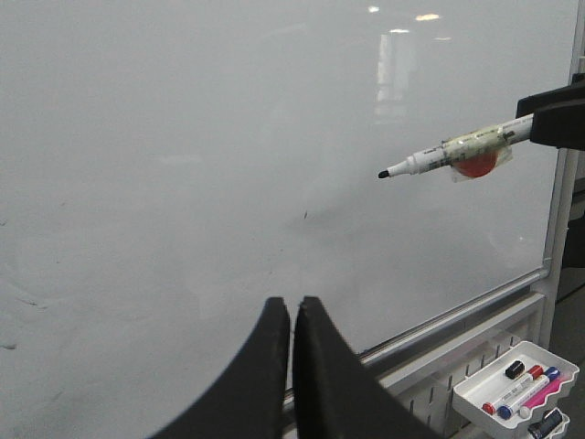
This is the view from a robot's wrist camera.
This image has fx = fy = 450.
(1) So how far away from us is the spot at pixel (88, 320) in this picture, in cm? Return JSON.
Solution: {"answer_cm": 28.5}
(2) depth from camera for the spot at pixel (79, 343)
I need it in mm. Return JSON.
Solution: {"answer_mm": 285}
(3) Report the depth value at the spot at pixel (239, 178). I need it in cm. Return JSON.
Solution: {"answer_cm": 33.2}
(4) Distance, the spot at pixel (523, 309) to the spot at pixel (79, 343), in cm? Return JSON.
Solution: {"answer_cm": 63.0}
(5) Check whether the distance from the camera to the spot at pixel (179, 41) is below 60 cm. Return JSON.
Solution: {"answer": true}
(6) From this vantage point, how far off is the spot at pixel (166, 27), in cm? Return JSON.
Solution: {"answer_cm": 27.9}
